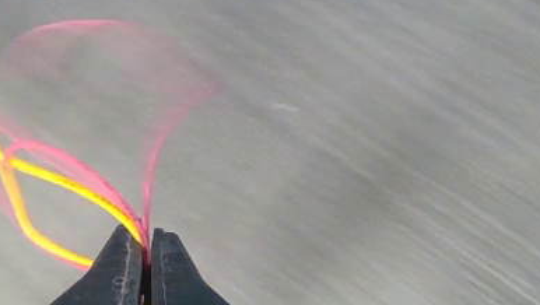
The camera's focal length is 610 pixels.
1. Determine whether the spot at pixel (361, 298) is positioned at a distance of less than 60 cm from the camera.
yes
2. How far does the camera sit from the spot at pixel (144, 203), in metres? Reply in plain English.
Seen from the camera, the spot at pixel (144, 203) lies at a depth of 0.317 m.
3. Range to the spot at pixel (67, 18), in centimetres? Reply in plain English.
The depth of the spot at pixel (67, 18) is 32.6 cm.
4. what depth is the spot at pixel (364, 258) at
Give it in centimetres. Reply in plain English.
Looking through the camera, the spot at pixel (364, 258) is about 30.7 cm away.
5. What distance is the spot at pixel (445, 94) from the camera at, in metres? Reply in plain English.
From the lens, the spot at pixel (445, 94) is about 0.309 m away.
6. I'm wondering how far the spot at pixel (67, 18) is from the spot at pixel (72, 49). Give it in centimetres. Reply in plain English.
The distance of the spot at pixel (72, 49) from the spot at pixel (67, 18) is about 1.8 cm.
